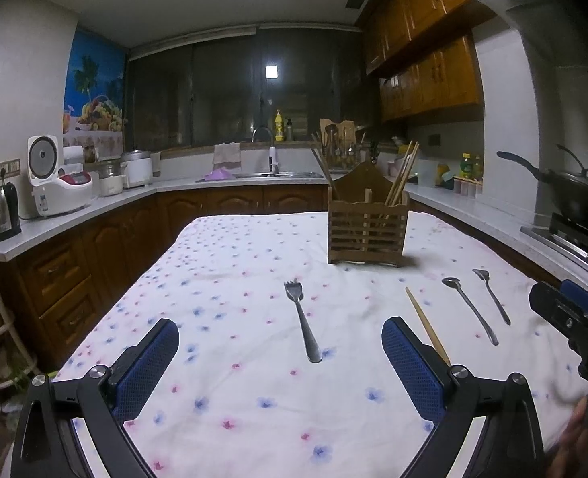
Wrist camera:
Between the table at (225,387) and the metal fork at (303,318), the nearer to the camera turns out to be the table.
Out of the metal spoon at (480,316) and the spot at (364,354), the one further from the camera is the metal spoon at (480,316).
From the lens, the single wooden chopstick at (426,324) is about 26.9 cm away.
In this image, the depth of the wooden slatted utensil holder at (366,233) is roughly 42.7 cm.
